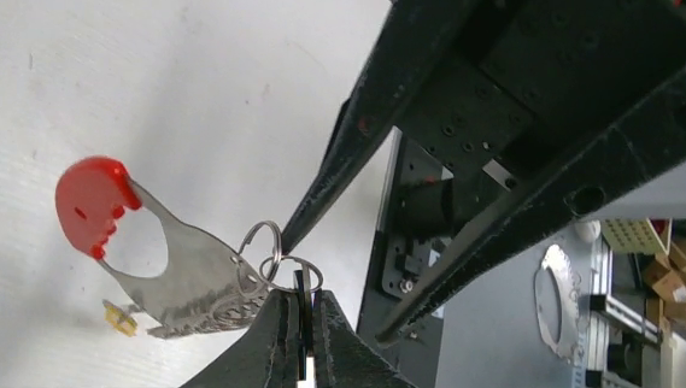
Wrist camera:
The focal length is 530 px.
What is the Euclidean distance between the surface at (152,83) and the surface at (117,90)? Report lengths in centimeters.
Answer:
3.0 centimeters
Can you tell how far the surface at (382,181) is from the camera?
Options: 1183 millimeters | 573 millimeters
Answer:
573 millimeters
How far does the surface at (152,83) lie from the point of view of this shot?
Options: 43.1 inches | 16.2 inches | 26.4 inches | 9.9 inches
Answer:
16.2 inches
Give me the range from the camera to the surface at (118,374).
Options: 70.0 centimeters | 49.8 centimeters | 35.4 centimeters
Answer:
35.4 centimeters
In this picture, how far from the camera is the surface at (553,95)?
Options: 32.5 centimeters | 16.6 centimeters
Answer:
16.6 centimeters
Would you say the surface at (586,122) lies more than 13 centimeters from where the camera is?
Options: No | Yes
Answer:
Yes
